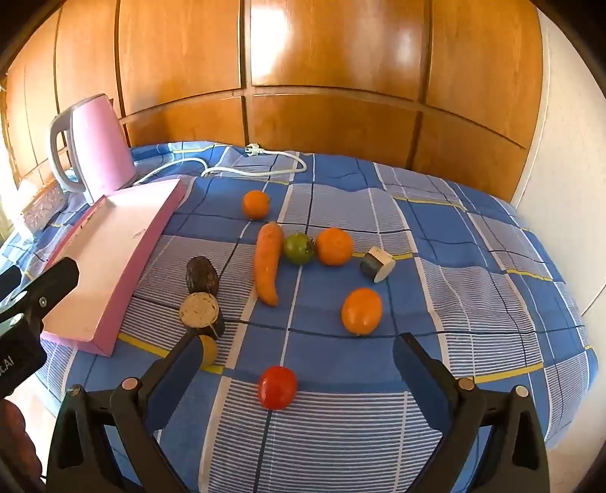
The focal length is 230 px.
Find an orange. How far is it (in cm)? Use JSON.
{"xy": [363, 307], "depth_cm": 17.6}
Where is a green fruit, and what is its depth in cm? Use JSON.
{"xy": [297, 245], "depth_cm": 23.0}
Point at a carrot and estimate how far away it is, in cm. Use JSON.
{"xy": [270, 238], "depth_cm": 23.8}
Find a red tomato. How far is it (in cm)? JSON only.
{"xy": [276, 389], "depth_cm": 13.3}
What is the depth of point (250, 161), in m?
0.420
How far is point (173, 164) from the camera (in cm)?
44.3
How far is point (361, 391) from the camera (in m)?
0.148
